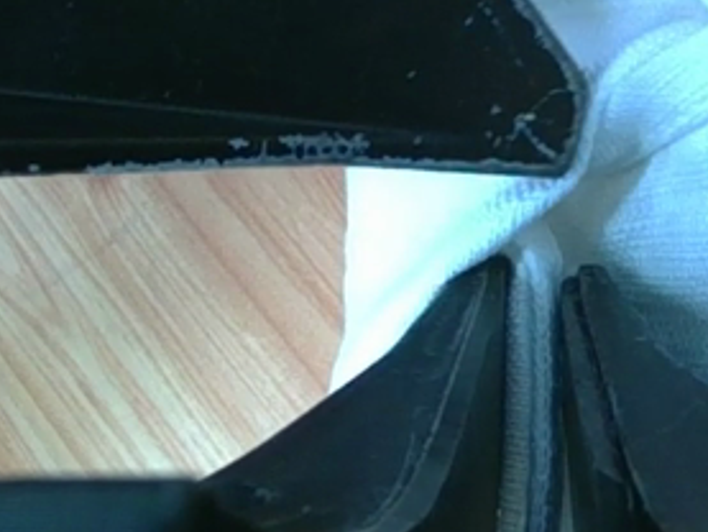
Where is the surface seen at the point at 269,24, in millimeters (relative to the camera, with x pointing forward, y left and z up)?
(110, 8, 24)

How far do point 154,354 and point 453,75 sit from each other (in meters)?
0.119

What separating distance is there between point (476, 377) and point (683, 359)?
4.0cm

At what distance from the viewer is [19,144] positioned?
0.102 metres

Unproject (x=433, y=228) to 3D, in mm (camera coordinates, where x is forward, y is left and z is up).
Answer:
(143, -11, 5)

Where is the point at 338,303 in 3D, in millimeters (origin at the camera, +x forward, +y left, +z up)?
(190, 2, -6)

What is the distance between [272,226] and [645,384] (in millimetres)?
109

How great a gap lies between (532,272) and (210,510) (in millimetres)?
101

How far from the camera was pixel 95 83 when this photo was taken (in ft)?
0.356

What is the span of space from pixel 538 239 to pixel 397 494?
6.6 cm

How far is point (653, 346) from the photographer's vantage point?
4.36 inches

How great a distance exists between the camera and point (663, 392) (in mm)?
97

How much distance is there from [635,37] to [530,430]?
0.050 meters

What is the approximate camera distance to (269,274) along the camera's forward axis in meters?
0.200

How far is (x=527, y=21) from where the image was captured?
11.7 cm

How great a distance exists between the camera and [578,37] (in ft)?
0.447

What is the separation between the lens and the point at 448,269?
14.1 cm

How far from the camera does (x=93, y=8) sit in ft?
0.346
